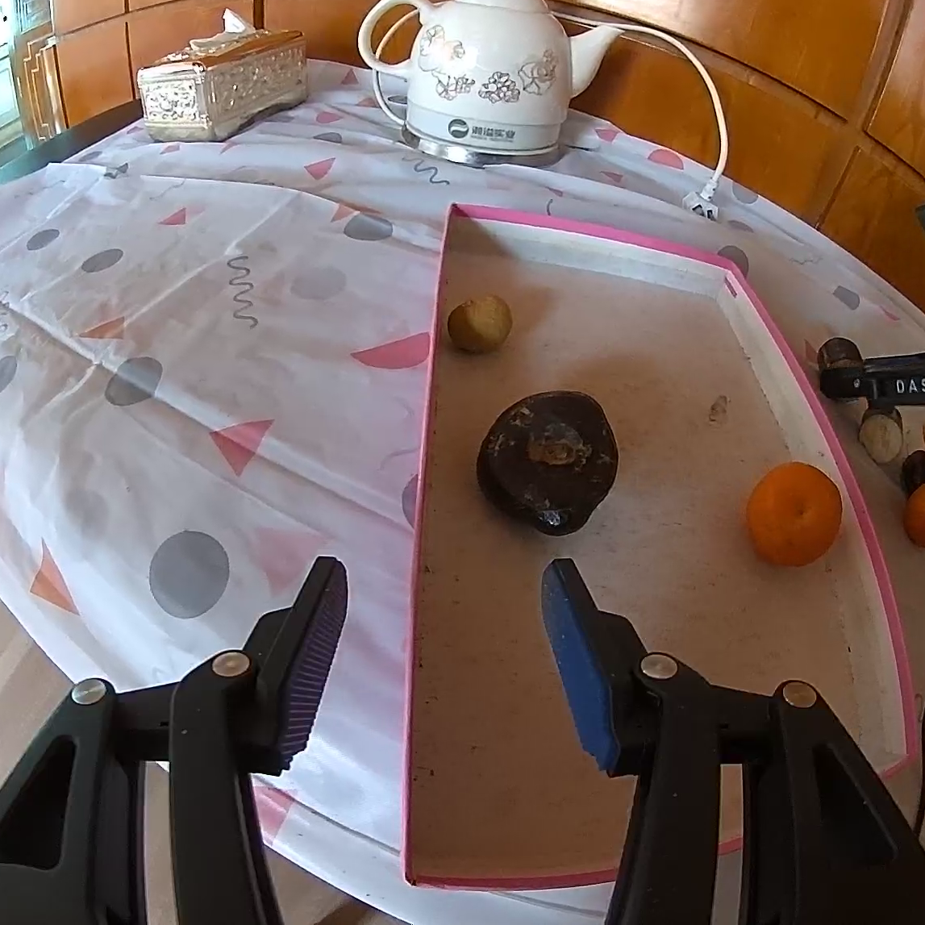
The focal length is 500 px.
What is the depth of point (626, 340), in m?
0.242
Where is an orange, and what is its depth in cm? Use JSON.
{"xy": [793, 508], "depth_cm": 15.0}
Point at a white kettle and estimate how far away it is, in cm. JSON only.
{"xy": [493, 71], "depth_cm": 31.4}
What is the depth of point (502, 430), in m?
0.164
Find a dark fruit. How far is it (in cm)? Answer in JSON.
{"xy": [547, 460], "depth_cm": 15.8}
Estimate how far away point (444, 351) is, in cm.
21.9
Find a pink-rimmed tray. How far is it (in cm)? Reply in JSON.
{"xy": [649, 326], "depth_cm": 25.2}
